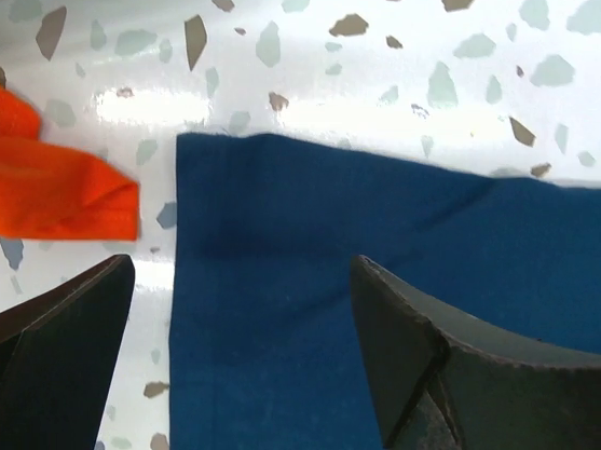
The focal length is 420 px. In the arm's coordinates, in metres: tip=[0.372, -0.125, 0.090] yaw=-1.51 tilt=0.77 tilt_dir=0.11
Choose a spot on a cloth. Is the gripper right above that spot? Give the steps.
Cloth: pixel (275, 213)
Where the gripper would land: (250, 230)
Gap right in the picture: about 0.014 m
Gap up in the picture: about 0.010 m
Picture right, in the arm's axes = (cos(yaw), sin(yaw)) = (cos(-1.51), sin(-1.51)) = (0.061, -0.998)
Picture up, in the arm's axes = (-sin(yaw), cos(yaw)) = (0.998, 0.061)
Move = gap right * picture right + gap up * picture up = 0.014 * (0.061, -0.998) + 0.010 * (0.998, 0.061) = (0.011, -0.013) m
Goal = tip + move = (0.372, -0.125) + (0.011, -0.013) = (0.383, -0.138) m
Length of the move = sqrt(0.011^2 + (-0.013)^2) = 0.017 m
Lined up (within 0.02 m)? 0.017 < 0.02, so yes
